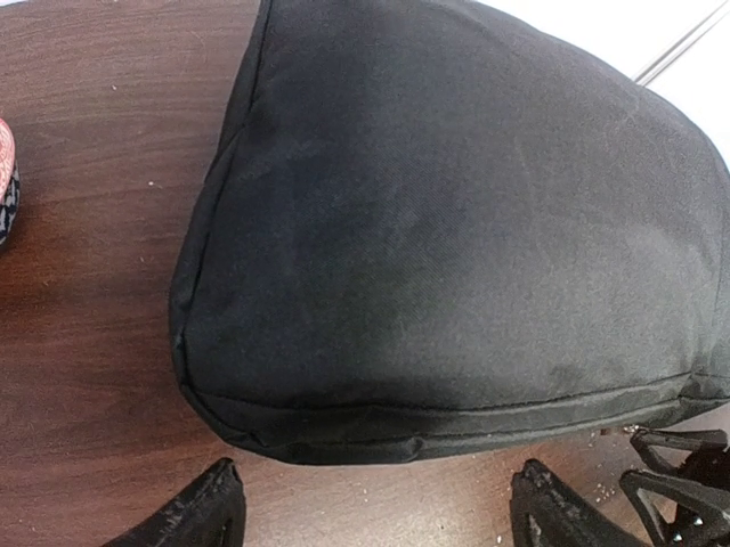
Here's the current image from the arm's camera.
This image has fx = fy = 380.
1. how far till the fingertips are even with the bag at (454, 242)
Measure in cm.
4.6 cm
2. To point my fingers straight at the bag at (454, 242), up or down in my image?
Up
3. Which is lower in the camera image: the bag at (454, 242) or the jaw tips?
The jaw tips
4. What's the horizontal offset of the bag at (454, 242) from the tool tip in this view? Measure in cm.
2.3 cm right
